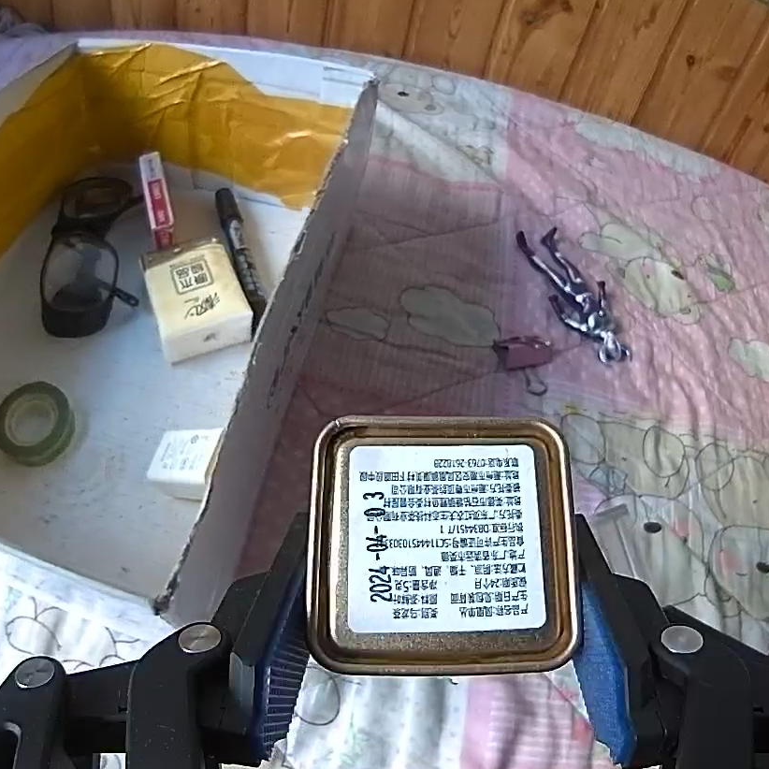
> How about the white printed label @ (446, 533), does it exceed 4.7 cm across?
nope
